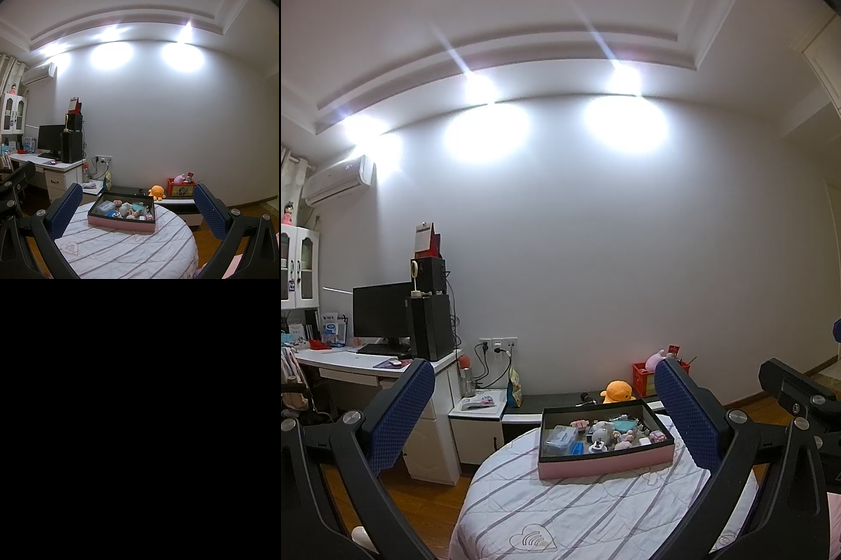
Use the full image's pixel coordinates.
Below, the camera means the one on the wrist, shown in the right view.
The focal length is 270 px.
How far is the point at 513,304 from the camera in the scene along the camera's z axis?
65.02 inches

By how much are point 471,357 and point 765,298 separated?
2.297 meters

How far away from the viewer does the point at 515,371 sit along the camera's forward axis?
157.6 centimetres

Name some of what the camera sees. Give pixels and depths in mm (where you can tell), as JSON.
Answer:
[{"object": "clear plastic case", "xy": [561, 437]}, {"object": "grey figurine", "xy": [603, 430], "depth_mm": 527}, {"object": "striped cloth", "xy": [592, 513]}, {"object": "orange plush", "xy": [618, 392], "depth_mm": 1352}]

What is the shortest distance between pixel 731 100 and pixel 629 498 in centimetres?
282.1

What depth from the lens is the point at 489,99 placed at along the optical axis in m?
1.700

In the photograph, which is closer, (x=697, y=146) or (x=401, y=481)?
(x=401, y=481)

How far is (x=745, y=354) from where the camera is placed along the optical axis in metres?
1.674

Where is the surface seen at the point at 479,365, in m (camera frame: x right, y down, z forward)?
(-0.531, 0.557, 1.613)

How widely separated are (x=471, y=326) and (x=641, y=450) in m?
1.415

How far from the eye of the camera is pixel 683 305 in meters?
1.683

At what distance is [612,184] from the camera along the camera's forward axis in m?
1.711

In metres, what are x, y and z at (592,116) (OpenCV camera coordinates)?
(0.255, -1.245, 1.744)

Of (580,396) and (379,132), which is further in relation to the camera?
(379,132)

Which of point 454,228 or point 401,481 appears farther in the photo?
point 454,228

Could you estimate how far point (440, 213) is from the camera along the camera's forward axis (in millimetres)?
1670

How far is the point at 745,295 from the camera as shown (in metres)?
1.698

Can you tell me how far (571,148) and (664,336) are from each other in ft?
4.737
